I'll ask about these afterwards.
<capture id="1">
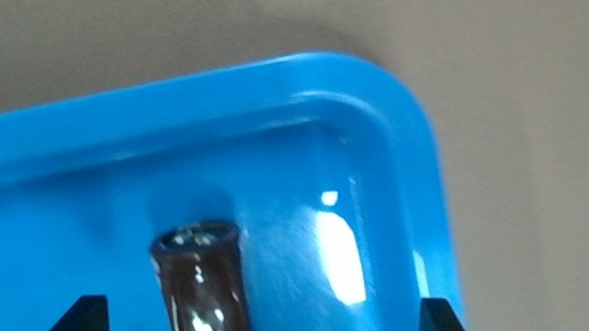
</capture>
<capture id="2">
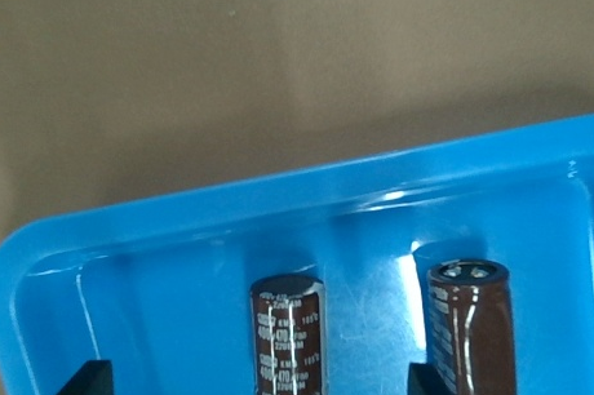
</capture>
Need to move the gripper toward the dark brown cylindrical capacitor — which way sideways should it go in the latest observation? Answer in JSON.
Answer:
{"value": "right"}
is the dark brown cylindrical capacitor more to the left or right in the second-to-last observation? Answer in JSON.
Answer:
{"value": "left"}
